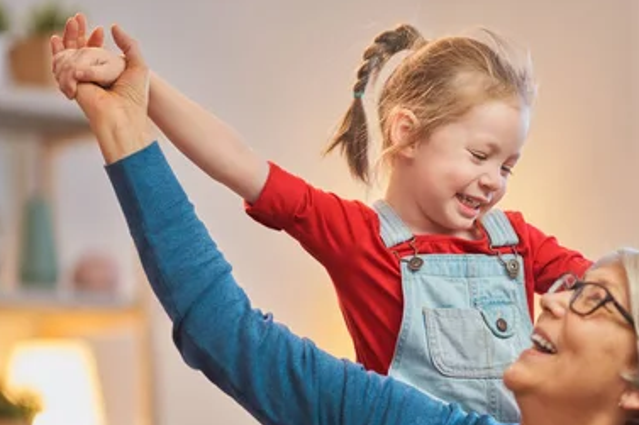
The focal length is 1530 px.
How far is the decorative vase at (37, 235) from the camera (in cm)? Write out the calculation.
Edges: (39, 193), (38, 288)
Real size ≈ 25.2 cm
Apparent size = √((39 − 38)² + (288 − 193)²) = 95 px
Depth = focal length × real size ÷ apparent size = 1530 × 25.2 ÷ 95 = 405.9 cm
